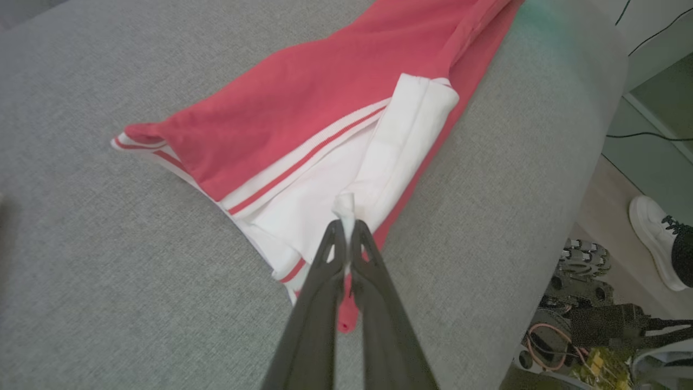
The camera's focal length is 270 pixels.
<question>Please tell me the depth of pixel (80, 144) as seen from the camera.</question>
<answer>16.4cm, roughly.</answer>
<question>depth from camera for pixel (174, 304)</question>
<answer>Depth: 14.7cm.</answer>
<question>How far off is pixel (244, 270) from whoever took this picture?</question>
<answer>About 16.0cm from the camera.</answer>
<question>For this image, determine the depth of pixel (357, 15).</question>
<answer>24.1cm.</answer>
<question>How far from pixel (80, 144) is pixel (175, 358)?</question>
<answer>Roughly 14.9cm.</answer>
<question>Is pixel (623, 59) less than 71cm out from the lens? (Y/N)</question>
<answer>Y</answer>
